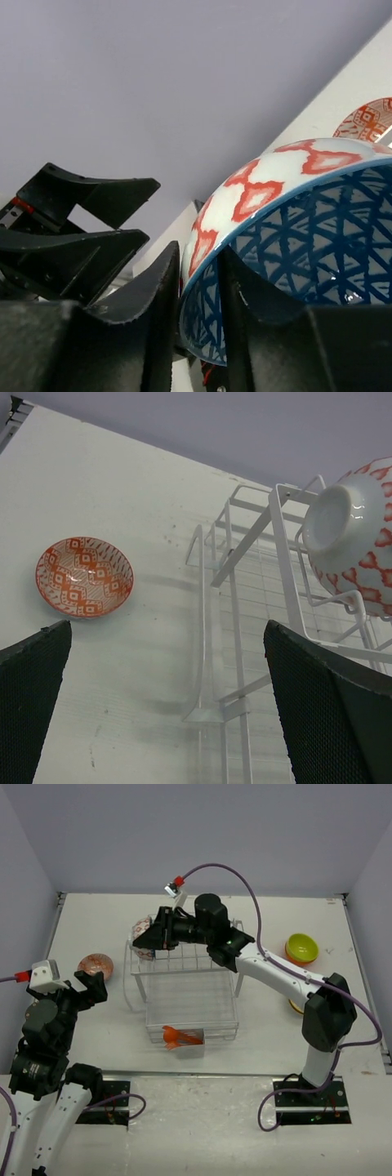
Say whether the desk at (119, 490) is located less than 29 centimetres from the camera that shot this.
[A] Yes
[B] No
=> B
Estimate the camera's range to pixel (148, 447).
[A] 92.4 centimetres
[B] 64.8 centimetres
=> B
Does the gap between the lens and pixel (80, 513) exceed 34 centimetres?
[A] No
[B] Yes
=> B
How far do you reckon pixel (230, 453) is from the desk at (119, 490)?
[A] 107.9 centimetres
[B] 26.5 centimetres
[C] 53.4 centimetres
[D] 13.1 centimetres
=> B
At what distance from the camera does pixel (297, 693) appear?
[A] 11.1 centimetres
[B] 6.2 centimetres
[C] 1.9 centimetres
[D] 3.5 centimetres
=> A
